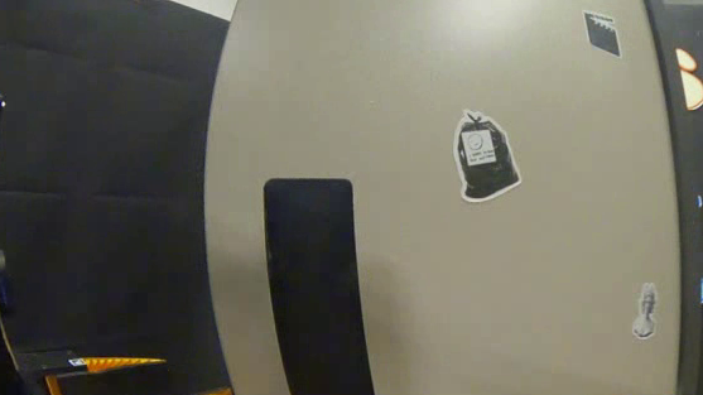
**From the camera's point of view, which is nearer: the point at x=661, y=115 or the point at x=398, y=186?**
The point at x=398, y=186 is closer to the camera.

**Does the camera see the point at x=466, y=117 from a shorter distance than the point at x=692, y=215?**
Yes.

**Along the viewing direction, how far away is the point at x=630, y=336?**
23 centimetres from the camera.

